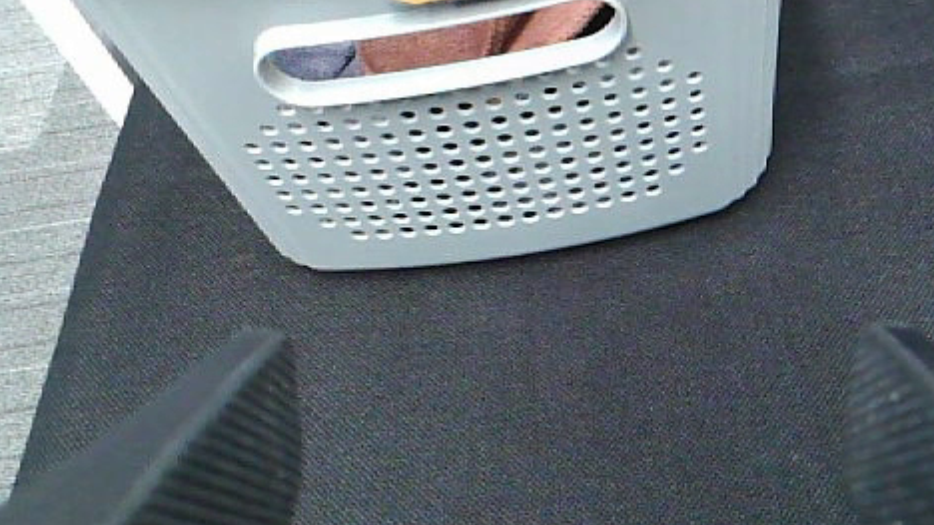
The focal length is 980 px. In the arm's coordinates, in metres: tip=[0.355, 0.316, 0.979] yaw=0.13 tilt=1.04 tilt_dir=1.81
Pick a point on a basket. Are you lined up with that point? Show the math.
Basket: at (533, 136)
Where the gripper would land, going straight down: below the picture
Gap right in the picture ≈ -0.040 m
Gap up in the picture ≈ 0.176 m
Picture right, in the arm's axes = (cos(yaw), sin(yaw)) = (cos(0.13), sin(0.13)) = (0.992, 0.130)
Picture up, in the arm's axes = (-sin(yaw), cos(yaw)) = (-0.130, 0.992)
Move = gap right · picture right + gap up · picture up = -0.040 · (0.992, 0.130) + 0.176 · (-0.130, 0.992) = (-0.063, 0.169) m
Goal = tip + move = (0.355, 0.316) + (-0.063, 0.169) = (0.292, 0.485) m
Length of the move = √((-0.063)² + 0.169²) = 0.180 m
Lined up (within 0.02 m)? 0.180 ≥ 0.02, so no
